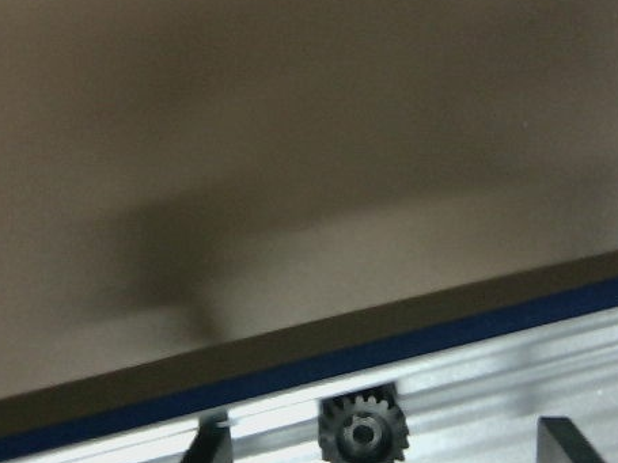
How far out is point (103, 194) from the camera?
0.493ft

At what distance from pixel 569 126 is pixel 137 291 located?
11.3cm

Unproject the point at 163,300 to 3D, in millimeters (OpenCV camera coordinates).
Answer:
(-36, 17, 157)

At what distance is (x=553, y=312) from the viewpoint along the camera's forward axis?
16.2 centimetres

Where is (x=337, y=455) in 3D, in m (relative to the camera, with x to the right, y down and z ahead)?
(0.007, 0.053, 0.152)

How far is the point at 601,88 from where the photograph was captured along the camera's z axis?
0.492ft

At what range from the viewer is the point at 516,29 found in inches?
5.74

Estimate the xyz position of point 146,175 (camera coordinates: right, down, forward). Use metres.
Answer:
(-0.038, -0.013, 0.150)

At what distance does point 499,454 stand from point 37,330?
12.3 cm

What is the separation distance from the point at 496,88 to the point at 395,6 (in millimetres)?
31

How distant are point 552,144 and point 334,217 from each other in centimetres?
5.6

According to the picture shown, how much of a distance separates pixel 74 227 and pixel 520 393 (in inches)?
4.71

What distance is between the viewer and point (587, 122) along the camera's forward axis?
0.497 ft

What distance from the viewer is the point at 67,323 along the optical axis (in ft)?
0.52

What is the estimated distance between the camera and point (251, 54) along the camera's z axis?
0.474ft

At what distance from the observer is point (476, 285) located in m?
0.16

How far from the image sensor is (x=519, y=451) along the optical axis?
0.17 m

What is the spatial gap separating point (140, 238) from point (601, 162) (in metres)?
0.11
